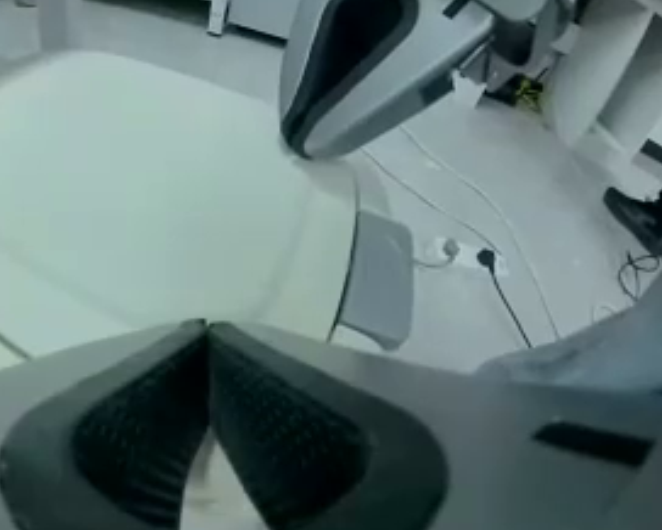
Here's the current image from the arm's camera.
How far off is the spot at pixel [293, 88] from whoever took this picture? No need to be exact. 18 cm
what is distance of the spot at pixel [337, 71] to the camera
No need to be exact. 20 cm
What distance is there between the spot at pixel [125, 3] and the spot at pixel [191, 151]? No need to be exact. 163 cm
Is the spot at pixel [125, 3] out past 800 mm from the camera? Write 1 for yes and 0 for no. 1
